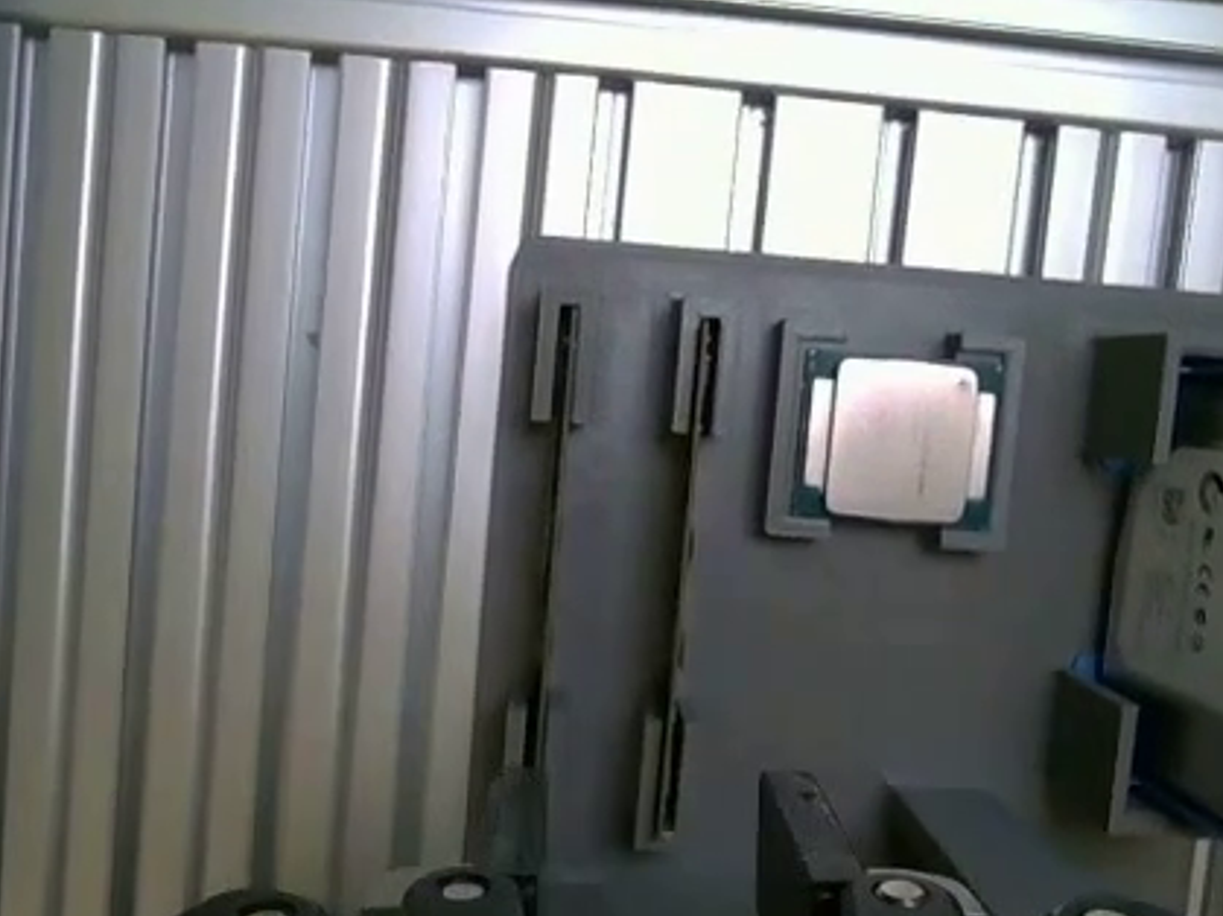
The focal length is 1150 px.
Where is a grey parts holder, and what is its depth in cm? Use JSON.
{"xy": [672, 649], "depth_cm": 31.9}
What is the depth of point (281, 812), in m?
0.332
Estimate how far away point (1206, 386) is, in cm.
28.1
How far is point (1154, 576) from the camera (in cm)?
29.4
